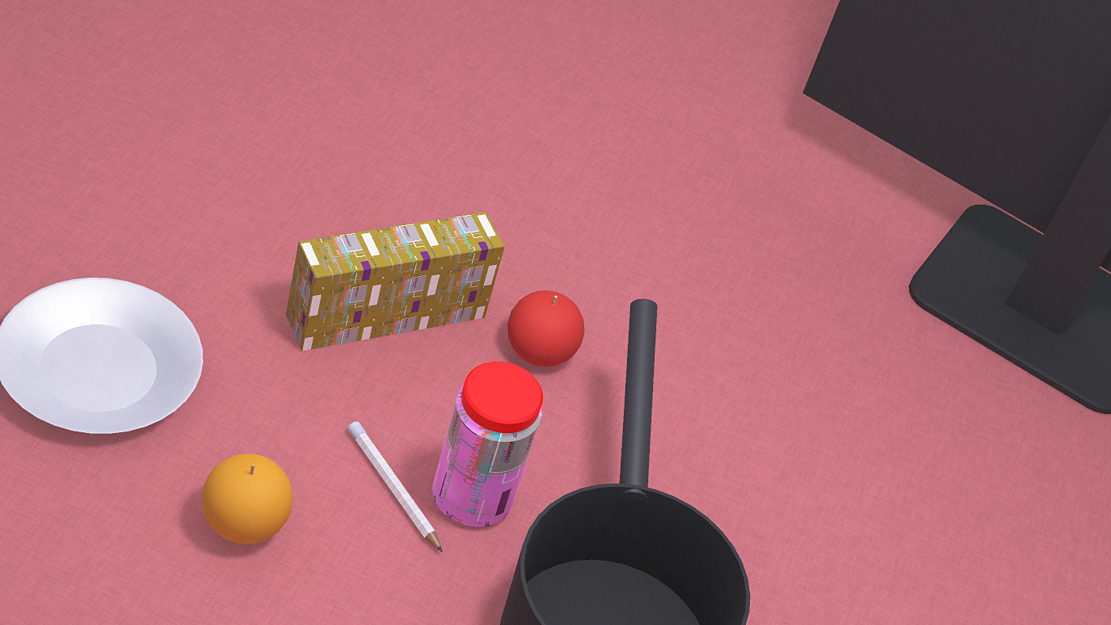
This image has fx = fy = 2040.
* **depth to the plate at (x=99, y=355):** 1.61 m
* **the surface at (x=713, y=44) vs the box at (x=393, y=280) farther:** the surface at (x=713, y=44)
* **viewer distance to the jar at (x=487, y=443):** 1.50 m
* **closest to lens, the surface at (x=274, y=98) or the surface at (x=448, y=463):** the surface at (x=448, y=463)
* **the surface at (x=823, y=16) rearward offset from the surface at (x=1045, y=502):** 0.39 m
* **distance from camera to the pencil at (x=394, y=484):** 1.58 m
